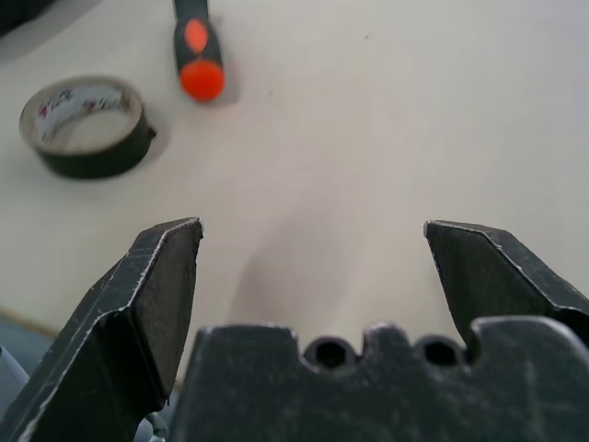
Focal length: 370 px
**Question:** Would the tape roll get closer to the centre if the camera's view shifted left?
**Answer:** yes

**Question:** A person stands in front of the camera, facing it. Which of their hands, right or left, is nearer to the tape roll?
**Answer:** right

